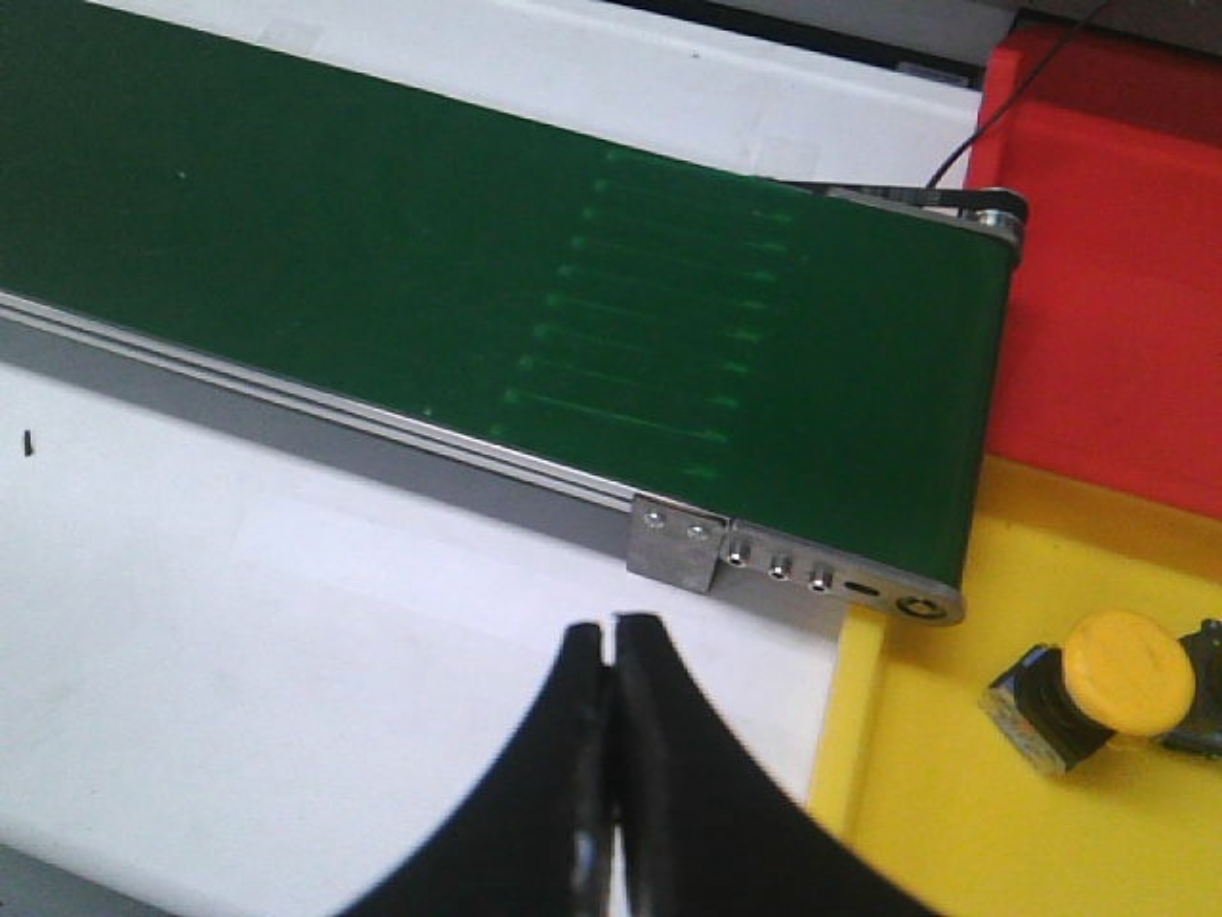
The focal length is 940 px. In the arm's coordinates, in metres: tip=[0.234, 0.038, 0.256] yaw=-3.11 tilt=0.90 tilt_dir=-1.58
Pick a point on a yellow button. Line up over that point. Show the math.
Yellow button: pixel (1127, 673)
Going straight down, the gripper lands at: (604, 896)
Gap right in the picture ~ 0.159 m
Gap up in the picture ~ 0.052 m
Picture right, in the arm's axes = (cos(yaw), sin(yaw)) = (cos(-3.11), sin(-3.11)) = (-1.000, -0.032)
Picture up, in the arm's axes = (-sin(yaw), cos(yaw)) = (0.032, -1.000)
Move = gap right * picture right + gap up * picture up = 0.159 * (-1.000, -0.032) + 0.052 * (0.032, -1.000) = (-0.157, -0.057) m
Goal = tip + move = (0.234, 0.038) + (-0.157, -0.057) = (0.077, -0.019) m
Distance to move = sqrt((-0.157)**2 + (-0.057)**2) = 0.167 m
Lined up before the move (within 0.02 m)? 0.167 >= 0.02, so no
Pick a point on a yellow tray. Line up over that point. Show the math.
Yellow tray: pixel (919, 822)
Going straight down, the gripper lands at: (604, 896)
Gap right in the picture ~ 0.113 m
Gap up in the picture ~ 0.022 m
Picture right, in the arm's axes = (cos(yaw), sin(yaw)) = (cos(-3.11), sin(-3.11)) = (-1.000, -0.032)
Picture up, in the arm's axes = (-sin(yaw), cos(yaw)) = (0.032, -1.000)
Move = gap right * picture right + gap up * picture up = 0.113 * (-1.000, -0.032) + 0.022 * (0.032, -1.000) = (-0.112, -0.026) m
Goal = tip + move = (0.234, 0.038) + (-0.112, -0.026) = (0.122, 0.012) m
Distance to move = sqrt((-0.112)**2 + (-0.026)**2) = 0.115 m
Lined up before the move (within 0.02 m)? 0.115 >= 0.02, so no
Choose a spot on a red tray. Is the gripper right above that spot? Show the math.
Red tray: pixel (1127, 287)
Going straight down, the gripper lands at: (604, 896)
Gap right in the picture ~ 0.252 m
Gap up in the picture ~ 0.255 m
Picture right, in the arm's axes = (cos(yaw), sin(yaw)) = (cos(-3.11), sin(-3.11)) = (-1.000, -0.032)
Picture up, in the arm's axes = (-sin(yaw), cos(yaw)) = (0.032, -1.000)
Move = gap right * picture right + gap up * picture up = 0.252 * (-1.000, -0.032) + 0.255 * (0.032, -1.000) = (-0.244, -0.263) m
Goal = tip + move = (0.234, 0.038) + (-0.244, -0.263) = (-0.010, -0.225) m
Distance to move = sqrt((-0.244)**2 + (-0.263)**2) = 0.359 m
Lined up (within 0.02 m)? 0.359 >= 0.02, so no
